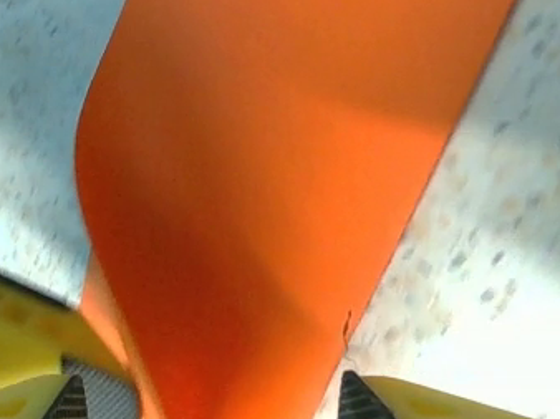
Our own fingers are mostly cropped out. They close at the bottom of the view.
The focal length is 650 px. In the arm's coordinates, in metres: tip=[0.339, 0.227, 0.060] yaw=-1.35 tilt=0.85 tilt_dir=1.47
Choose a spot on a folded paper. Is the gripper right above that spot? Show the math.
Folded paper: at (318, 93)
Where the gripper would land: (411, 299)
Gap right in the picture ~ -0.023 m
Gap up in the picture ~ 0.039 m
Picture right, in the arm's axes = (cos(yaw), sin(yaw)) = (cos(-1.35), sin(-1.35)) = (0.219, -0.976)
Picture up, in the arm's axes = (-sin(yaw), cos(yaw)) = (0.976, 0.219)
Move = gap right * picture right + gap up * picture up = -0.023 * (0.219, -0.976) + 0.039 * (0.976, 0.219) = (0.033, 0.031) m
New position = tip + move = (0.339, 0.227) + (0.033, 0.031) = (0.372, 0.258) m
Length of the move = sqrt(0.033**2 + 0.031**2) = 0.045 m
Lined up (within 0.02 m)? 0.045 >= 0.02, so no
